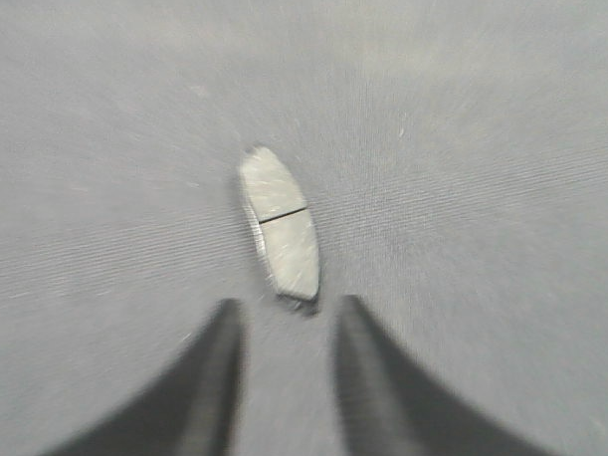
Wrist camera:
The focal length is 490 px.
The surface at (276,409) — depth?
~28.4 centimeters

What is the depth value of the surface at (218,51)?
~37.2 centimeters

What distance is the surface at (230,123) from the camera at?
~34.9 centimeters

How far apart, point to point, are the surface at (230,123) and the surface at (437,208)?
~15.6 centimeters

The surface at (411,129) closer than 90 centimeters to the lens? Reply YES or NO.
YES

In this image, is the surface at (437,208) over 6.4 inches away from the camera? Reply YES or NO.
YES

